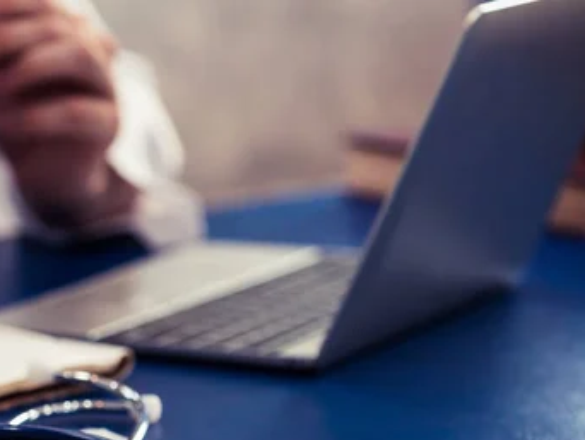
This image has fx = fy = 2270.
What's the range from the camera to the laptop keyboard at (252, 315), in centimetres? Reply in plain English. The laptop keyboard at (252, 315) lies at roughly 141.5 centimetres from the camera.
